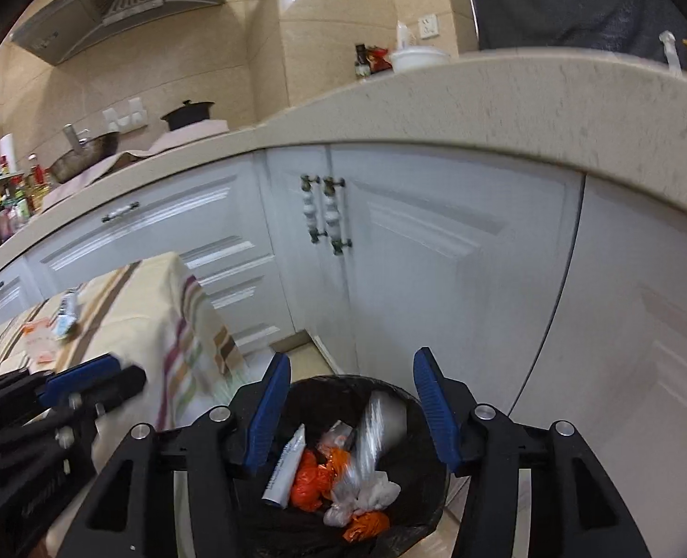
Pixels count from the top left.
Q: Which has the larger distance to the camera, pixel [332, 166] or the bin located at [421, 495]?
A: pixel [332, 166]
Q: distance camera pixel [557, 383]
(Unit: inches) Just the number.
A: 6.6
Q: Estimate how far pixel [531, 187] lies from the bin located at [421, 495] in the physical scene. (Unit: inches) Just the number.
A: 12.2
Q: Between pixel [557, 383] and pixel [395, 187], what's the distance in inches? Just the number.
A: 9.4
Q: Kindly provide the distance between pixel [544, 149] and pixel [332, 166]. (Unit: inches) Just the number.
A: 12.5
Q: Do you think pixel [544, 149] or pixel [531, 187] is closer to the camera?
A: pixel [544, 149]
